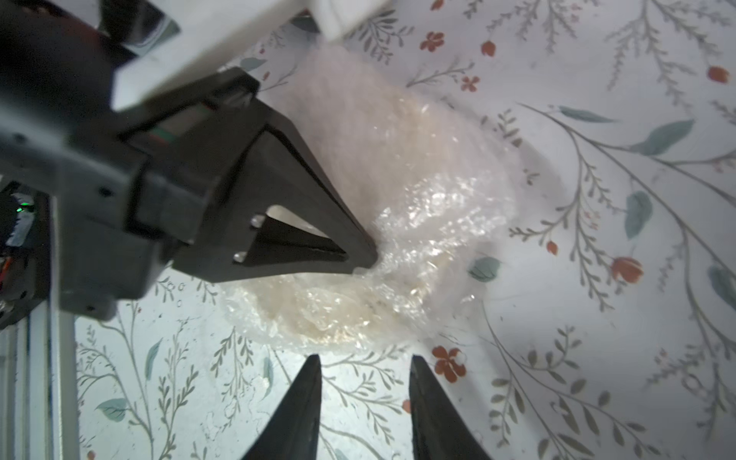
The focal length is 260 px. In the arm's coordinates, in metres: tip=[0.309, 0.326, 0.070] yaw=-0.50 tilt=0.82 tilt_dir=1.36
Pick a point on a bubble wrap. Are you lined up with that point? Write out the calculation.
Bubble wrap: at (404, 294)
Spot straight below the gripper: (394, 353)
Offset right in the picture: about 0.010 m
Offset up in the picture: about 0.028 m
Picture right, in the arm's axes = (cos(yaw), sin(yaw)) = (cos(-0.50), sin(-0.50)) = (0.878, -0.479)
Picture up, in the arm's axes = (-sin(yaw), cos(yaw)) = (0.479, 0.878)
Move = offset right * picture right + offset up * picture up = 0.010 * (0.878, -0.479) + 0.028 * (0.479, 0.878) = (0.022, 0.020) m
Goal = tip + move = (0.309, 0.326) + (0.022, 0.020) = (0.331, 0.346) m
Length of the move = sqrt(0.022^2 + 0.020^2) = 0.030 m
Lined up (within 0.02 m)? 0.030 >= 0.02, so no
